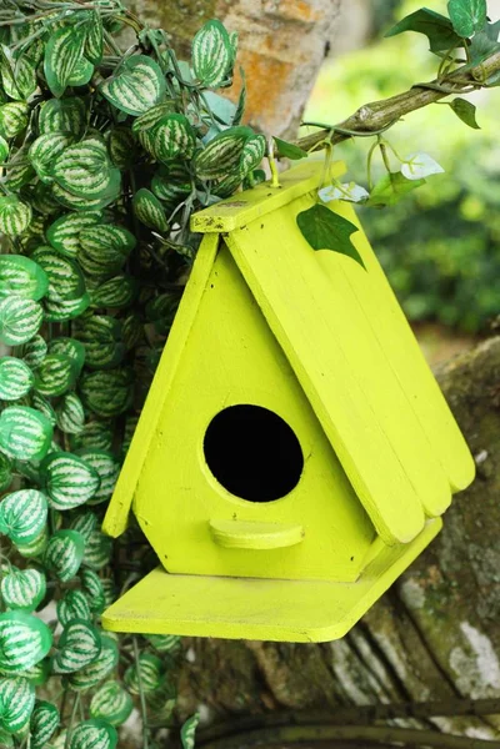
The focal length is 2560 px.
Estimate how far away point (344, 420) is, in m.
1.24
